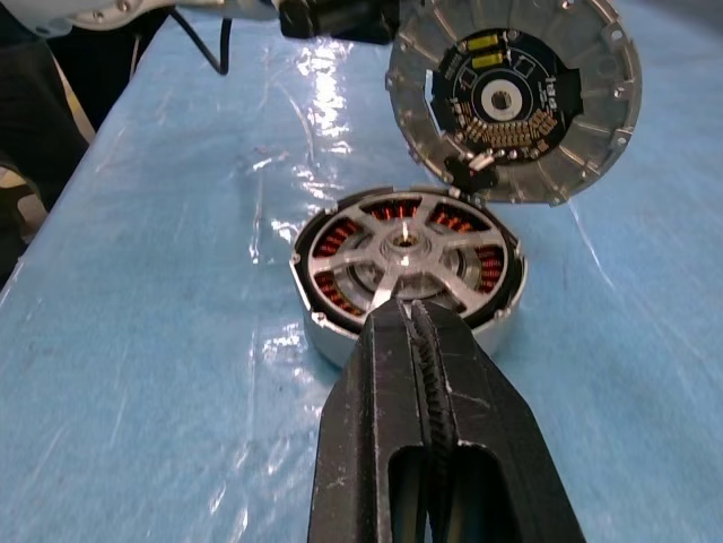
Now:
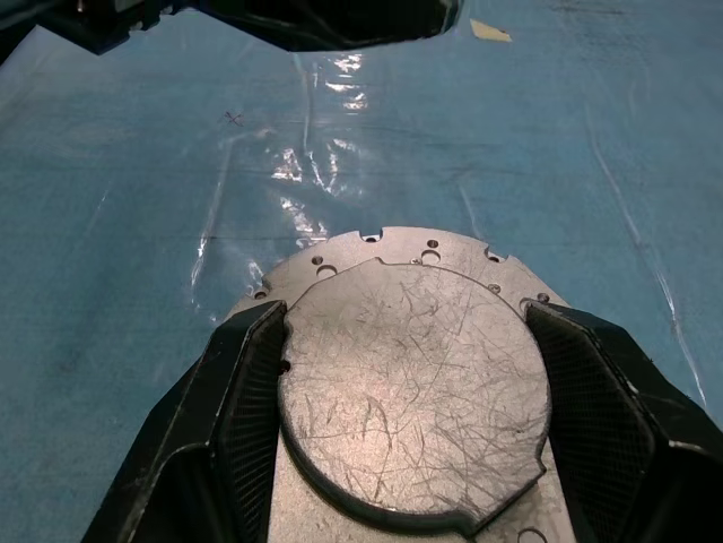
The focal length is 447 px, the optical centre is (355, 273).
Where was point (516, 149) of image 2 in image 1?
hidden
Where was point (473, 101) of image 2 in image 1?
hidden
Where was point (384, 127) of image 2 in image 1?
[365, 141]
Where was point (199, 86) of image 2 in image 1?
[232, 134]
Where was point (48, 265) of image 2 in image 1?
[160, 248]
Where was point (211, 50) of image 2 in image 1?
[235, 110]
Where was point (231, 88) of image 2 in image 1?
[254, 133]
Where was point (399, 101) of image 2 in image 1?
[373, 123]
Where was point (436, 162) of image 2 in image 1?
[404, 157]
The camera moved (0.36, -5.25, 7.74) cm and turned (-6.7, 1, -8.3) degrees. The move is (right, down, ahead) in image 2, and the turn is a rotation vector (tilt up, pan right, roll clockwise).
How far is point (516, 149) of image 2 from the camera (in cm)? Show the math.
Same point in image 1: hidden, so can't triangulate
Estimated depth ~ 20.3 cm
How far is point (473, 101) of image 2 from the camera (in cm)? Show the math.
Same point in image 1: hidden, so can't triangulate
Estimated depth ~ 22.5 cm
